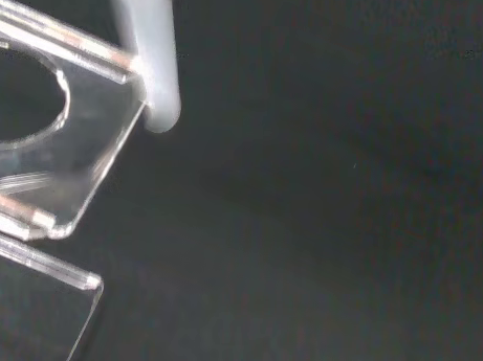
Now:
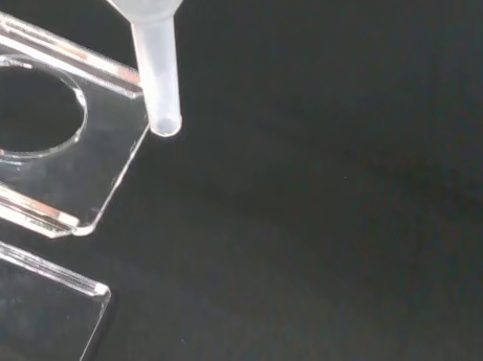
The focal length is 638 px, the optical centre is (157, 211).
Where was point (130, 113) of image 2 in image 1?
[117, 99]
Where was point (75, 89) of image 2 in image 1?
[56, 72]
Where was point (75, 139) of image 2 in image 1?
[55, 127]
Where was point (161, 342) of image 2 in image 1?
[155, 337]
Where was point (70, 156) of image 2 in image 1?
[48, 146]
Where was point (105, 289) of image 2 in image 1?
[97, 282]
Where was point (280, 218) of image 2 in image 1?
[282, 205]
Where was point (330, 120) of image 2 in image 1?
[336, 102]
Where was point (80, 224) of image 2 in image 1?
[57, 225]
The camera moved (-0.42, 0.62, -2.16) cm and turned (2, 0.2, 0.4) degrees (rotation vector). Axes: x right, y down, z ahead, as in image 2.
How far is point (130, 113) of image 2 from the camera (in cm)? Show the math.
Match in image 1: (117, 99)
Lens distortion: small
With the camera's turn undone = (117, 99) rotated by (-2, -0.2, -0.4) degrees = (114, 122)
Parallax in x = 114 - 130 = -16 px
Pixels from centre = 114 - 157 = -43 px
Depth = (focal length * move right - pixels from centre * move ahead) / parallax = (638 * (-0.42) - (-43) * (-2.16)) / (-16) = (-267.96 - 92.88) / (-16) = -360.84 / (-16) = 22.6 cm
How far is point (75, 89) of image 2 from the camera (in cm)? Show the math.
Match in image 1: (56, 72)
Lens distortion: small
With the camera's turn undone = (56, 72) rotated by (-2, -0.2, -0.4) degrees = (54, 96)
Parallax in x = 54 - 75 = -21 px
Pixels from centre = 54 - 157 = -103 px
Depth = (focal length * move right - pixels from centre * move ahead) / parallax = (638 * (-0.42) - (-103) * (-2.16)) / (-21) = (-267.96 - 222.48) / (-21) = -490.44 / (-21) = 23.4 cm
